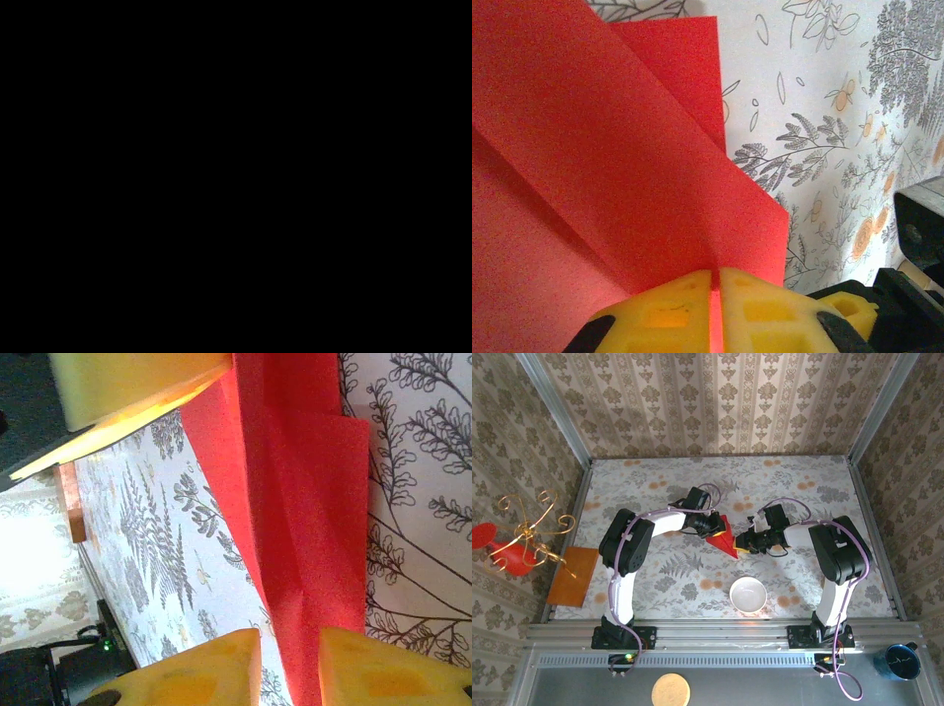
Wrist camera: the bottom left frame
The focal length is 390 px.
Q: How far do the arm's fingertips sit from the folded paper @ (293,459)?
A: 46 mm
